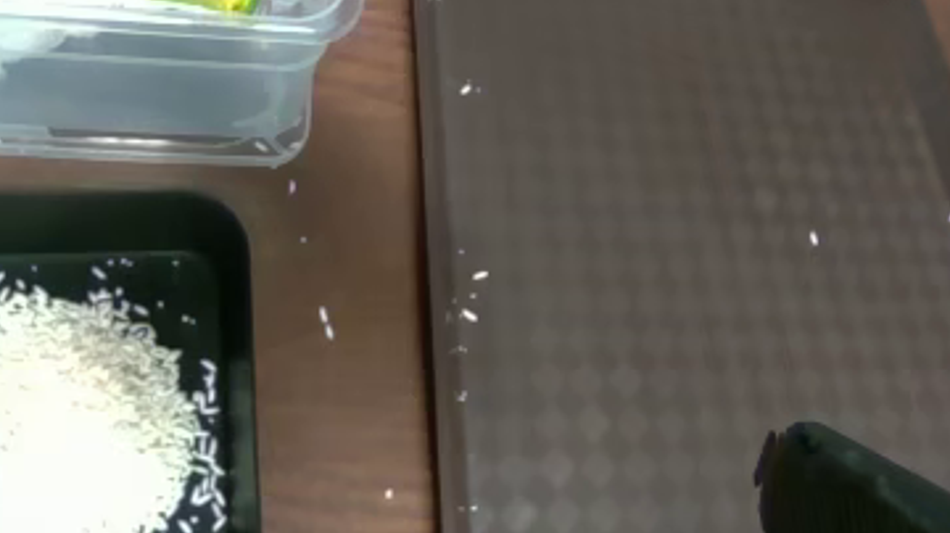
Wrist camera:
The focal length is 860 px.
the brown tray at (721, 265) ahead of fingertips along the approach axis (mm): 269
L/R offset from the jaws to the brown tray (mm): right: 166
